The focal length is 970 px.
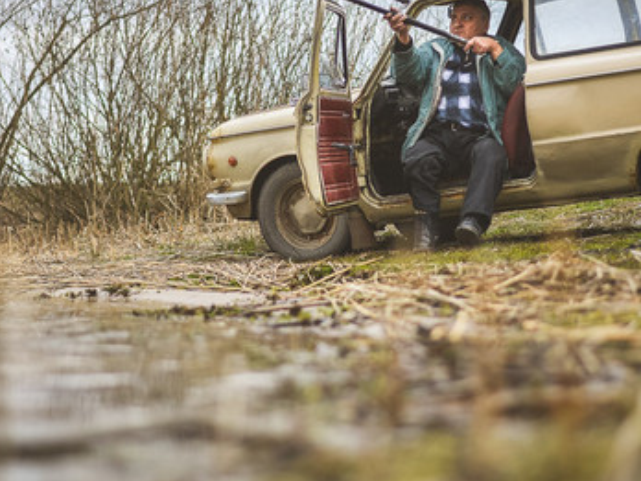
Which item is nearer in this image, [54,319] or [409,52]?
[54,319]

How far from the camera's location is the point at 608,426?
147 cm

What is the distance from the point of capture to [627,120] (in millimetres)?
5936

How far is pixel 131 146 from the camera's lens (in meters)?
11.7

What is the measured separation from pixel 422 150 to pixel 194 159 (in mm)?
5531

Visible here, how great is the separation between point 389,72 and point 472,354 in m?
5.37

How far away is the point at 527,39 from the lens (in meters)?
6.32

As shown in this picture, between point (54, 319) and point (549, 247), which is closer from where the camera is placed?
point (54, 319)

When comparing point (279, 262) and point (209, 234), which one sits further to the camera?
point (209, 234)

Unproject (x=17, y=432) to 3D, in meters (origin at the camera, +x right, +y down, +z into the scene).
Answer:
(-0.52, 0.33, 1.68)

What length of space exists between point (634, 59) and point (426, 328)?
12.2ft

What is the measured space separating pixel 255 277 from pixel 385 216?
66.6 inches

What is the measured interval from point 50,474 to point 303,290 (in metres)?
3.14

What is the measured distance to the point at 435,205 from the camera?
21.7 ft

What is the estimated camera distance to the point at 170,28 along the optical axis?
454 inches

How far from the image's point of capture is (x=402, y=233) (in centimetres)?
768

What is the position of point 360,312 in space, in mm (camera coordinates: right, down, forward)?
(139, 251, 3384)

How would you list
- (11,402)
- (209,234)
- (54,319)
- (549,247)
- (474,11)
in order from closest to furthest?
(11,402), (54,319), (549,247), (474,11), (209,234)

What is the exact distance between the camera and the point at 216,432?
161 centimetres

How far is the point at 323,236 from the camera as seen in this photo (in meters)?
7.44

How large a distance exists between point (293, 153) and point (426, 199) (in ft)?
4.13

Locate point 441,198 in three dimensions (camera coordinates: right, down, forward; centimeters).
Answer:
(84, -29, 671)

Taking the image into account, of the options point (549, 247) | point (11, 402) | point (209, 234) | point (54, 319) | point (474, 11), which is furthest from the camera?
point (209, 234)
